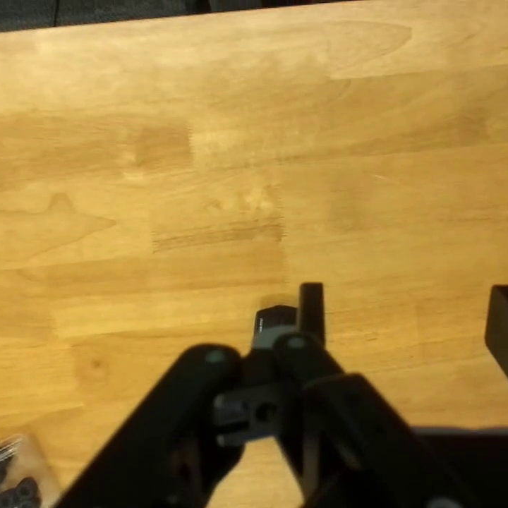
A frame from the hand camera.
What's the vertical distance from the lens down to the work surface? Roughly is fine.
The camera is 21 inches above the work surface.
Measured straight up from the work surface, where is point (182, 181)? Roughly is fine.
Relative to the work surface, the height of point (182, 181) is 0 inches.
